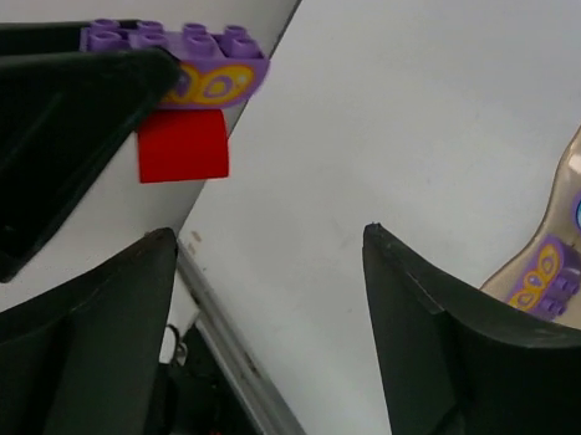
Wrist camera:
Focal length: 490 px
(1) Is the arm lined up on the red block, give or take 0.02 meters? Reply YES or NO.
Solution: NO.
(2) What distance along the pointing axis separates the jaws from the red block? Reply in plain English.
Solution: That'd be 0.037 meters.
